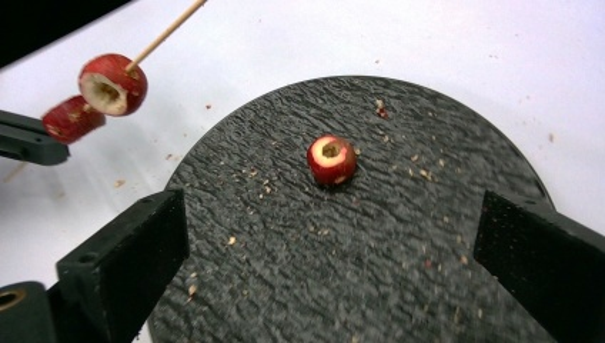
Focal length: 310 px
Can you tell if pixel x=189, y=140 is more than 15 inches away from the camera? no
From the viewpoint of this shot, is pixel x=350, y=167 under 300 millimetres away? yes
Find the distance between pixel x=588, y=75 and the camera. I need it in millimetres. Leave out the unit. 205
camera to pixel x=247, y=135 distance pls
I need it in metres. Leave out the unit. 0.213
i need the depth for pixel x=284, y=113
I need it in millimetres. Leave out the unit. 216
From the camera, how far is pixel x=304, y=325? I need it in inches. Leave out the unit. 5.9
